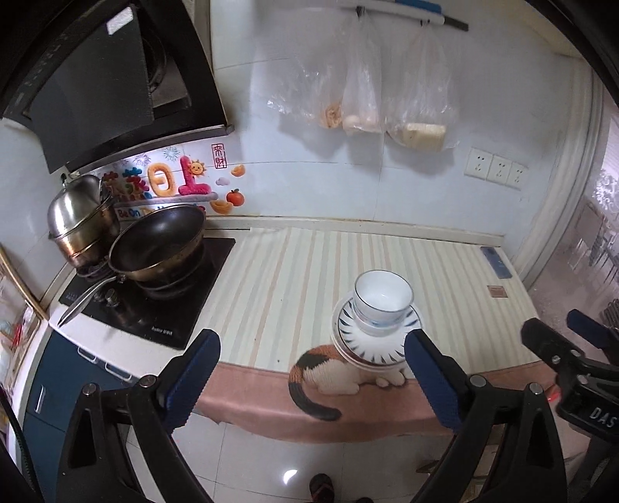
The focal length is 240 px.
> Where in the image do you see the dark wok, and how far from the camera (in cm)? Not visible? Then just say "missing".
(159, 244), 62 centimeters
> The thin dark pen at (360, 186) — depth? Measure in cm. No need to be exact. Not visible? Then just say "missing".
missing
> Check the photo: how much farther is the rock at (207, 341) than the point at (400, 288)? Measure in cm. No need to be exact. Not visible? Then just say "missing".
missing
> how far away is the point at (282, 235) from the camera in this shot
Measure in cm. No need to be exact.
Roughly 75 centimeters.
